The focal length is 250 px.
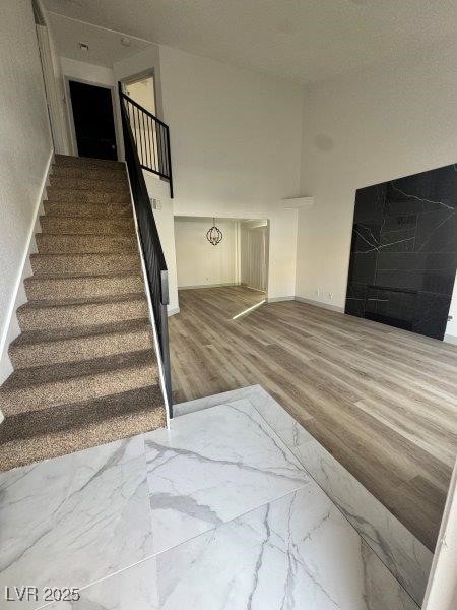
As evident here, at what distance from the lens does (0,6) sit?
2.21m

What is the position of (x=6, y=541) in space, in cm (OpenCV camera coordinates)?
(-106, 112, 119)

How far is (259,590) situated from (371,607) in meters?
0.43

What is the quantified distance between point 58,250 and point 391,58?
5.74 m

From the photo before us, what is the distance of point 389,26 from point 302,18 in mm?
1215

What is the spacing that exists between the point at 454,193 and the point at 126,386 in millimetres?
4814

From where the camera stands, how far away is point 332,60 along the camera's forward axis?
4379 millimetres

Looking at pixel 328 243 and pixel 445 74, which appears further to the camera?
pixel 328 243

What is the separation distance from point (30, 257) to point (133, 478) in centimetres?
227

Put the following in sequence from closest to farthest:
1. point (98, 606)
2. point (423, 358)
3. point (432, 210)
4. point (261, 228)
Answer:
point (98, 606) < point (423, 358) < point (432, 210) < point (261, 228)

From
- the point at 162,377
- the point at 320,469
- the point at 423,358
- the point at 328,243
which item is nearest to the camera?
the point at 320,469

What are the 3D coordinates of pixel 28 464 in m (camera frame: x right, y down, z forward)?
(-1.27, 1.01, 1.59)

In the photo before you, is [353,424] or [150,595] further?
[353,424]

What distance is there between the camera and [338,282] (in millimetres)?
5312

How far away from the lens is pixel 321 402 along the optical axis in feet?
7.55

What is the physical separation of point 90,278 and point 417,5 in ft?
16.8

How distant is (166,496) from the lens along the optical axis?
55.0 inches

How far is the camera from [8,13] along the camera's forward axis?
239 cm

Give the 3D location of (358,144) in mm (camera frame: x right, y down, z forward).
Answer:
(2428, -2975, 4648)

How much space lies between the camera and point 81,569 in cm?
108

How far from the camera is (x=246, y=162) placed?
537 centimetres

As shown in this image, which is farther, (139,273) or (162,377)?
(139,273)

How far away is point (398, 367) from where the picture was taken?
2.96 metres
